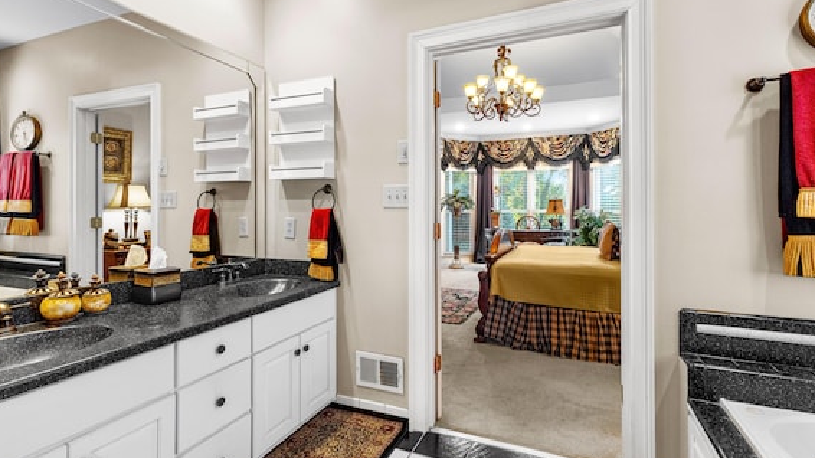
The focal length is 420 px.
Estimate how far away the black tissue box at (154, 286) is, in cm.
182.6
